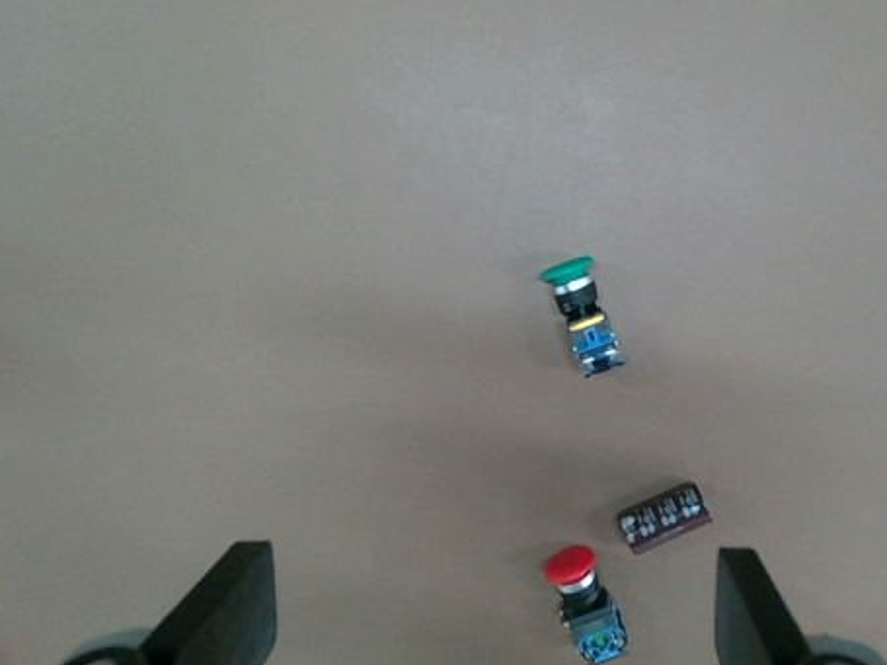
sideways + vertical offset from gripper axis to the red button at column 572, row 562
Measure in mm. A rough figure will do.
You'd move 28 millimeters right and 176 millimeters down.

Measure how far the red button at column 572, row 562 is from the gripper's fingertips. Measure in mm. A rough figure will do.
399 millimeters, roughly.

